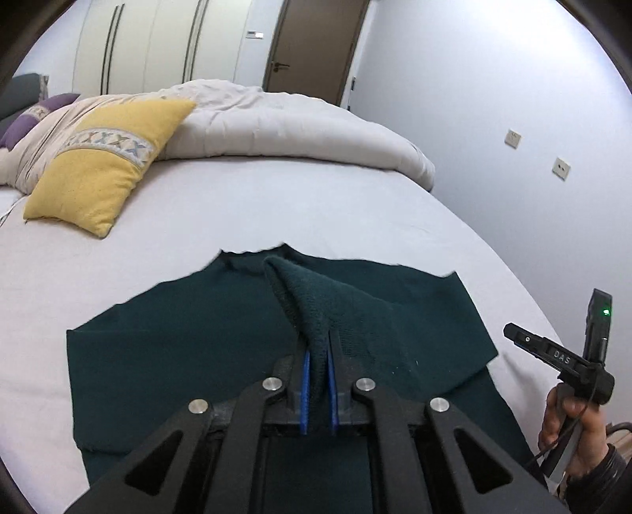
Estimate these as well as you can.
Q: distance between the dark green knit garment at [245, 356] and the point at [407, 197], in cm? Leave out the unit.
57.9
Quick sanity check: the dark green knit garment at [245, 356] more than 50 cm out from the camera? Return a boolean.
False
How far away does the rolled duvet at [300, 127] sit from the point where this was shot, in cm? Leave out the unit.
61.5
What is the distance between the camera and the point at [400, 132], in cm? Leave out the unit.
164.4
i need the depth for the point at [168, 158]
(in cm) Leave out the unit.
54.7
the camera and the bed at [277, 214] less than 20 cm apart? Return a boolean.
False
